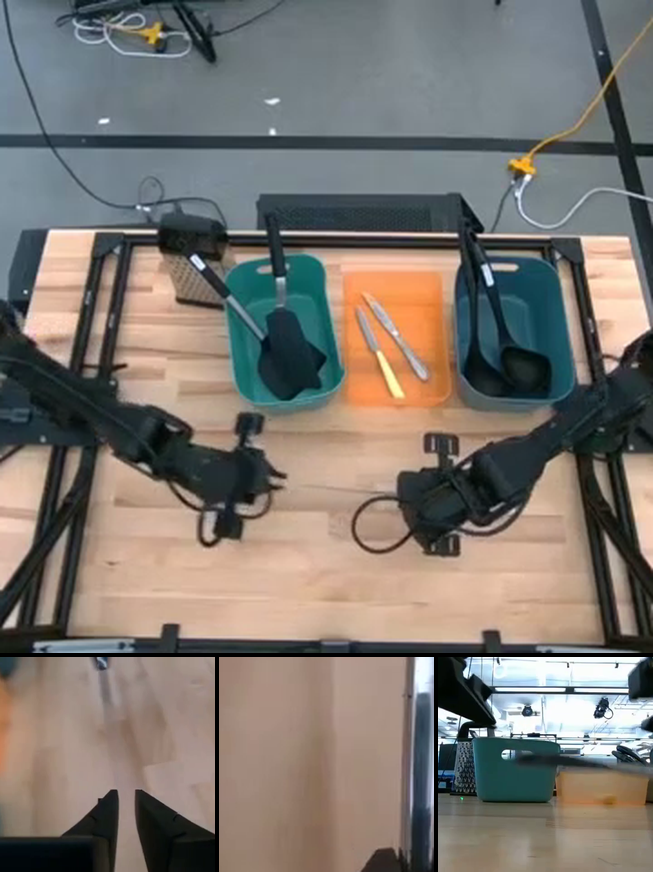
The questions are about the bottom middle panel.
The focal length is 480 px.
Euclidean distance the surface at (262, 663) to the surface at (314, 826) - 51 millimetres
which nearer the surface at (314, 826) or the surface at (427, 721) - the surface at (427, 721)
the surface at (351, 802) depth from viewpoint - 144 millimetres
depth to the surface at (347, 868) - 144 millimetres
